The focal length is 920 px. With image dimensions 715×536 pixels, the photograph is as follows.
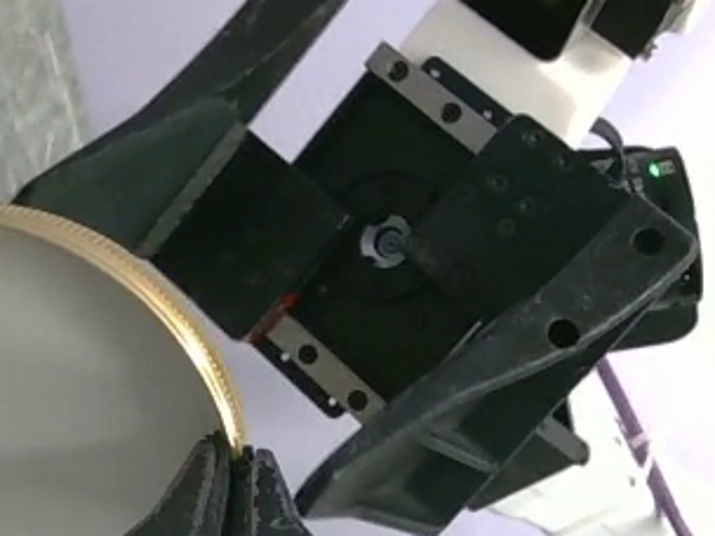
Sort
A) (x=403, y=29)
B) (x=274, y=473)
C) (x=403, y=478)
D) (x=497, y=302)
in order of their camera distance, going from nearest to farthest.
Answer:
(x=274, y=473), (x=403, y=478), (x=497, y=302), (x=403, y=29)

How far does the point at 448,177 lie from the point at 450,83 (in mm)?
27

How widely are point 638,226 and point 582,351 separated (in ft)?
0.111

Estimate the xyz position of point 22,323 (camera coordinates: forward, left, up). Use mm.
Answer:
(142, 53, -9)

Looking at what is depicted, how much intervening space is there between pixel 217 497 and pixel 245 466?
0.014 m

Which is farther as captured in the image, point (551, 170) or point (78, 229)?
point (551, 170)

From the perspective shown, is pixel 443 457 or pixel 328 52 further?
pixel 328 52

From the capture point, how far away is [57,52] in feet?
2.280

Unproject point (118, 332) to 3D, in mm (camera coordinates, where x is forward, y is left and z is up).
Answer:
(140, 37, -10)

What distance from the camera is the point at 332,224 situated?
0.876ft

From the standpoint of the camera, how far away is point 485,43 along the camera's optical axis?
0.276 m

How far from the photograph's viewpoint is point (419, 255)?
25.9 centimetres

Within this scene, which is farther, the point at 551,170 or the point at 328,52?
the point at 328,52

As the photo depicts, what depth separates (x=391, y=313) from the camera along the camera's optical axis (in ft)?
0.894

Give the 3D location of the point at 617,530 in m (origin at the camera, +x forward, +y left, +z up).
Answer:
(0.421, -0.118, -0.120)

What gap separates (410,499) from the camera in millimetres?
230

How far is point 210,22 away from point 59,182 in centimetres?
55.1

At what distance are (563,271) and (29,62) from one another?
52.2cm

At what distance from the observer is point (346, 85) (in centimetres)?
73.8

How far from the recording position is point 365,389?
0.266 meters

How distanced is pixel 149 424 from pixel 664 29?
0.190 metres

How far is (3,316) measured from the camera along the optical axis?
142mm

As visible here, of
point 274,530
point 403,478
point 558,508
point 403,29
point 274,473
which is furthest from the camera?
point 403,29
